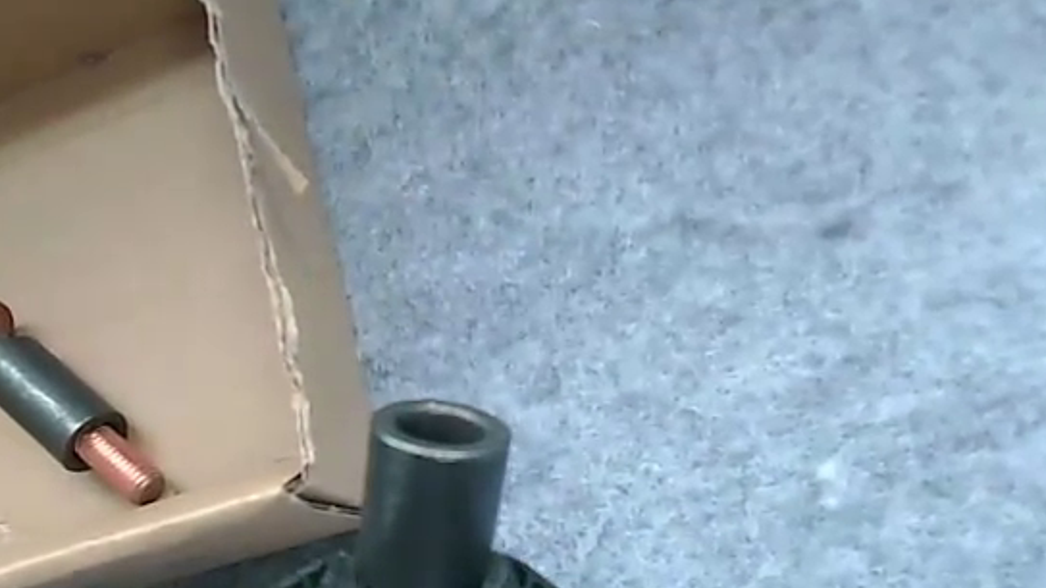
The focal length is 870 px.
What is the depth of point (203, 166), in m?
0.227
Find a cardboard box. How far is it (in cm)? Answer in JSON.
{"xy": [68, 141], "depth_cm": 23.9}
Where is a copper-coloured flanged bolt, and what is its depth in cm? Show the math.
Pixel: (43, 396)
Edges: (24, 427), (70, 373)
Size in pixels = √((70 − 24)² + (427 − 373)²) = 71 px
Physical size ≈ 1.7 cm
Depth = focal length × physical size / size in pixels = 870 × 1.7 / 71 = 20.8 cm
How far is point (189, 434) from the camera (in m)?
0.213
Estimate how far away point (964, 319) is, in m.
0.175
